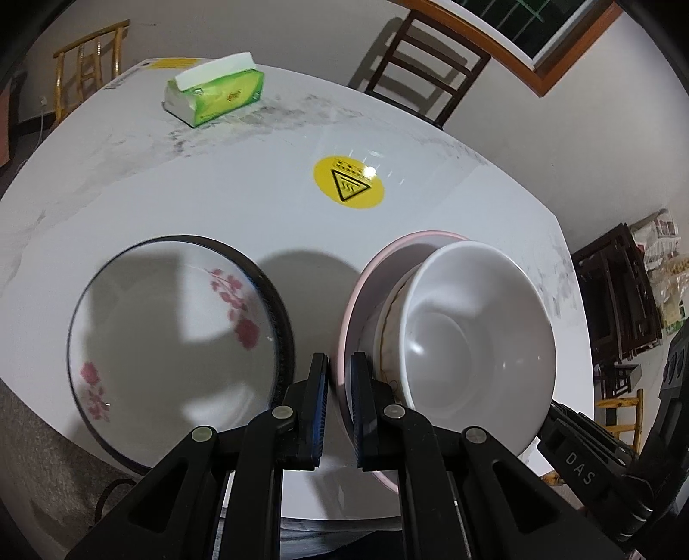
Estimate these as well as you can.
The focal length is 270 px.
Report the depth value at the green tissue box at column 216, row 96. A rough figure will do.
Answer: That's 10 inches.
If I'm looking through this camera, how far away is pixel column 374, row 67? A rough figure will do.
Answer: About 31 inches from the camera.
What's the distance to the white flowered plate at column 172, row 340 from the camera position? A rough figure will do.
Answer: Roughly 7 inches.
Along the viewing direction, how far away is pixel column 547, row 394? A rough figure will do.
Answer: About 5 inches.
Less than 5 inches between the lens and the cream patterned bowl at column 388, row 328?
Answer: Yes.
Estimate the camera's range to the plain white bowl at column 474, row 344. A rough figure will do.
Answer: The camera is 6 inches from the plain white bowl at column 474, row 344.
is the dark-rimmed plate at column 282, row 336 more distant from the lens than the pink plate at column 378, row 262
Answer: Yes.
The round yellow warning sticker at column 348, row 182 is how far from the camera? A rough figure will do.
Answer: Somewhere near 13 inches.
